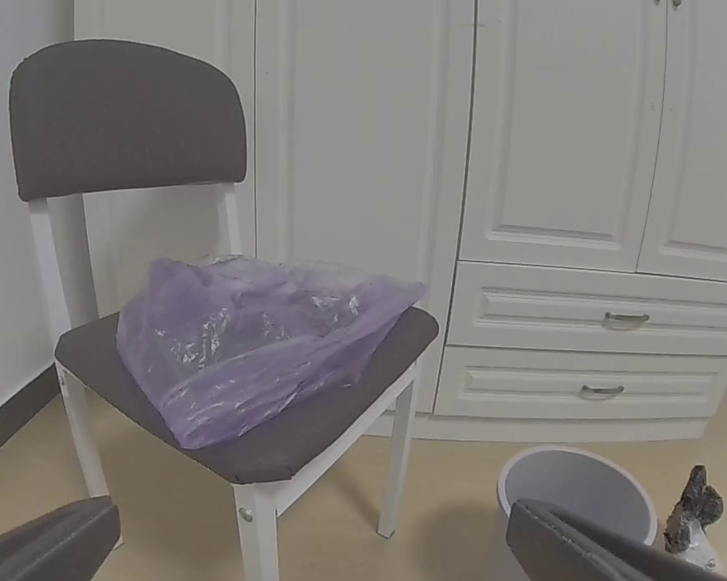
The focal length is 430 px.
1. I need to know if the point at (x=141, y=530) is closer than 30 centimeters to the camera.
no
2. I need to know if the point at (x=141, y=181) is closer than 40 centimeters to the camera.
no
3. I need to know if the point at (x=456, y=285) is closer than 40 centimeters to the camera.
no
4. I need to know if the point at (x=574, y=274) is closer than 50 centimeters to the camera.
no
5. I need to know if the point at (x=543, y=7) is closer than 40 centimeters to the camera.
no
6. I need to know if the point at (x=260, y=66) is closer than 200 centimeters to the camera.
yes
